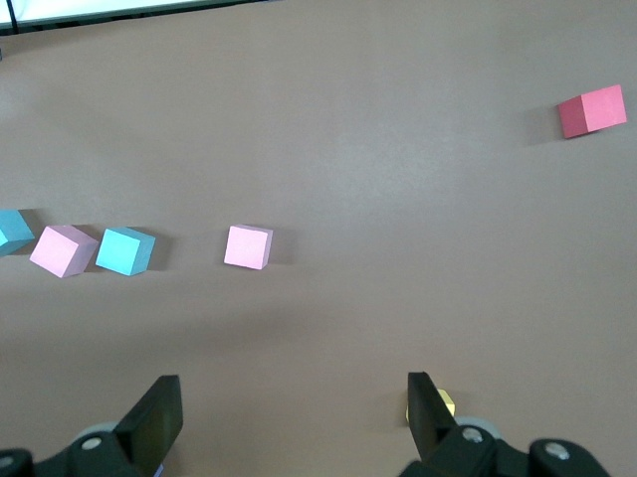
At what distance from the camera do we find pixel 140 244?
0.62 metres

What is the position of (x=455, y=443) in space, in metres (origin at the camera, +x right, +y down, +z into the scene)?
(0.036, 0.054, 0.101)

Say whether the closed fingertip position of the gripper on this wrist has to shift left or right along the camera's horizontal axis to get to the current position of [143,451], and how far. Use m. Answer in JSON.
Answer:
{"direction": "left", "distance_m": 0.044}

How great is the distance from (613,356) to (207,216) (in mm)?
754

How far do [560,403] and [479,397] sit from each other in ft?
0.48

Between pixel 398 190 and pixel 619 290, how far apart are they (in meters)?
0.42

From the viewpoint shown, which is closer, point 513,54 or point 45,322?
point 513,54

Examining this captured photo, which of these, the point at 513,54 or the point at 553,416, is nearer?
the point at 513,54

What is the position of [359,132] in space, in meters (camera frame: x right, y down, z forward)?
(0.066, -0.182, 0.650)

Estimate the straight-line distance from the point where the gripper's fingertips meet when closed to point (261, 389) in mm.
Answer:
570

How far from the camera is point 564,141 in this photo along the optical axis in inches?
25.43

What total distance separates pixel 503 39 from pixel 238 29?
44.2cm

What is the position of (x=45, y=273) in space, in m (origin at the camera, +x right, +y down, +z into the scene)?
(-0.487, 0.060, 0.675)

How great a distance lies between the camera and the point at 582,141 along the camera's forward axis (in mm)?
646

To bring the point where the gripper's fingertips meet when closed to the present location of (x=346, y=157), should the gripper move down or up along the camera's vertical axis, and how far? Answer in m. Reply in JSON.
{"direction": "up", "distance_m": 0.200}

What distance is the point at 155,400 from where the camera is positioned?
0.416 ft

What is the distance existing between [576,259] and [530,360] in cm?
19.3

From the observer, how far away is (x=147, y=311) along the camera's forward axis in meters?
0.68

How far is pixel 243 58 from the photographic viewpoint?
64.3cm

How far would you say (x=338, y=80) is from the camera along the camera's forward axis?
0.64 m

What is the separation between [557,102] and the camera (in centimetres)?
64.1

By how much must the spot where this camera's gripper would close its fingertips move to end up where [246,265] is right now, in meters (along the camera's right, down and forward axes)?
(-0.106, -0.019, 0.440)

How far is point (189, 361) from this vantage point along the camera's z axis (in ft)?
2.24

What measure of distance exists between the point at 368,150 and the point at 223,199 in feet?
0.86
